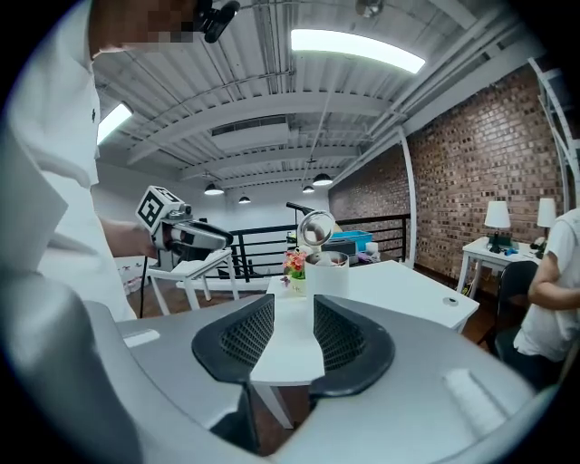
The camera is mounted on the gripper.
What's the range from the camera to the shiny round lid near (317, 228), in m? Roughly is fine. Just the number.
0.4

The point at (250, 289) — depth, in m? Roughly is fine. Just the number.
2.2

Estimate the distance from the camera to the point at (217, 133). [m] Roughly is fine. Just the number.
2.1

Along the viewing direction, how far away is the point at (302, 177), in m? Roughly is fine. Just the number.
5.0

How far do you reckon the shiny round lid near (317, 228) is from the point at (250, 289), in m? Roughly is fine. Just the number.
2.1

what depth is the point at (322, 136) at
[m] Roughly is fine. Just the number.
2.8

